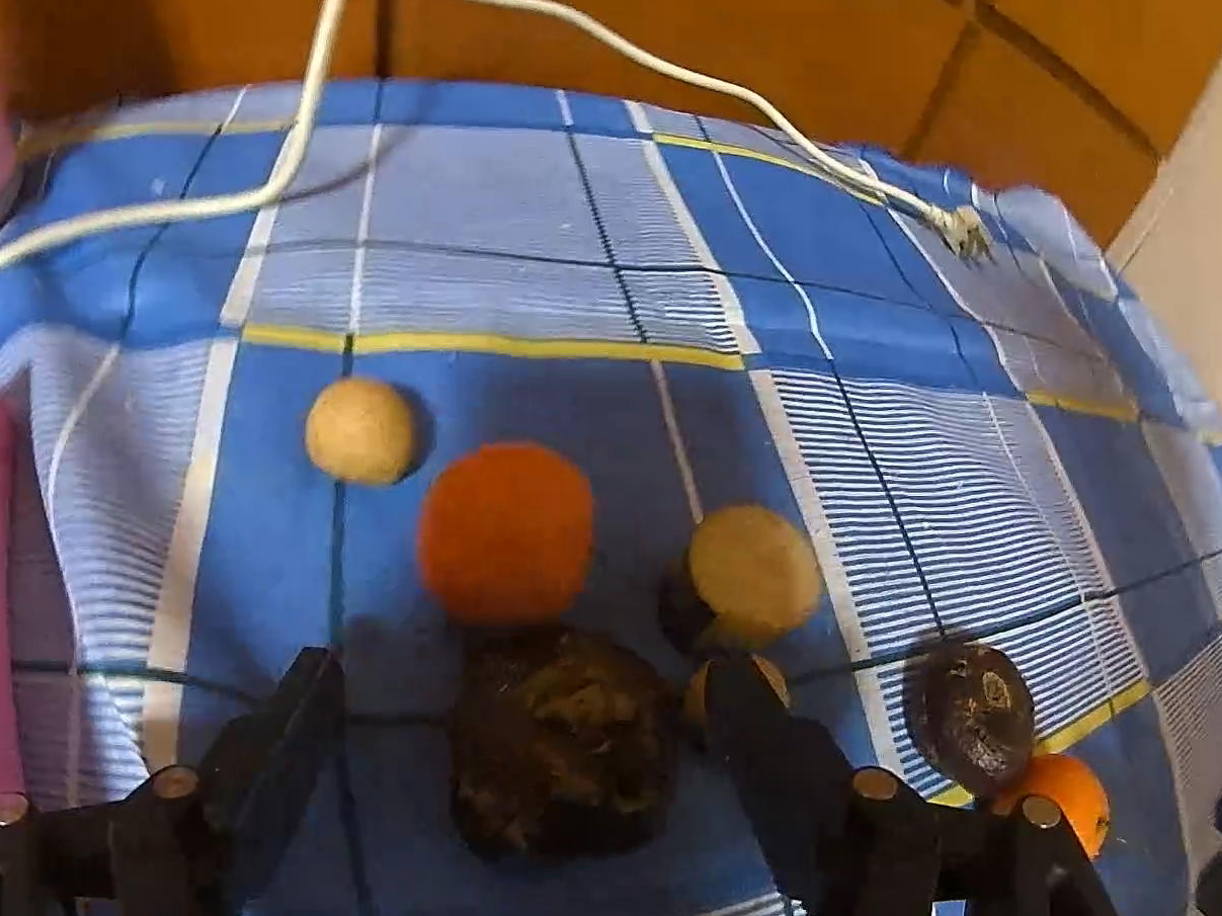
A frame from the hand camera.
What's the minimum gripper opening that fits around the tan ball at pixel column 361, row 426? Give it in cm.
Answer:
2.7 cm.
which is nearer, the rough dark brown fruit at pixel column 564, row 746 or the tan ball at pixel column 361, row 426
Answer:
The rough dark brown fruit.
